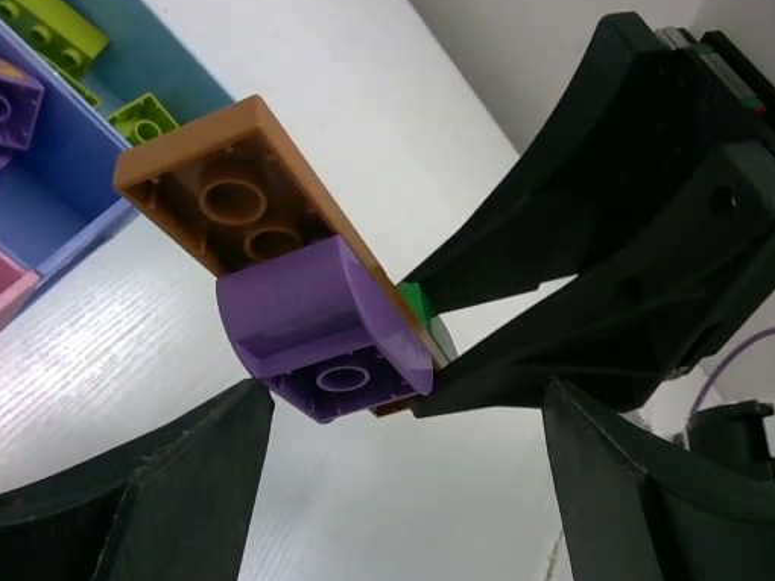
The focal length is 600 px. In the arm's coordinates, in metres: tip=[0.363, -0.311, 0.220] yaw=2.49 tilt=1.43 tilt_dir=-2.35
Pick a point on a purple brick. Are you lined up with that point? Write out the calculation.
Purple brick: pixel (327, 335)
Where the gripper would land if it went straight down: (344, 419)
Error right in the picture ≈ -0.027 m
Error up in the picture ≈ 0.003 m
Picture right, in the arm's axes = (cos(yaw), sin(yaw)) = (cos(2.49), sin(2.49)) = (-0.795, 0.606)
Picture up, in the arm's axes = (-sin(yaw), cos(yaw)) = (-0.606, -0.795)
Move = error right * picture right + error up * picture up = -0.027 * (-0.795, 0.606) + 0.003 * (-0.606, -0.795) = (0.020, -0.019) m
Target = tip + move = (0.363, -0.311) + (0.020, -0.019) = (0.383, -0.330) m
Distance to move = sqrt(0.020^2 + (-0.019)^2) = 0.028 m
Lined up (within 0.02 m)? 0.028 >= 0.02, so no
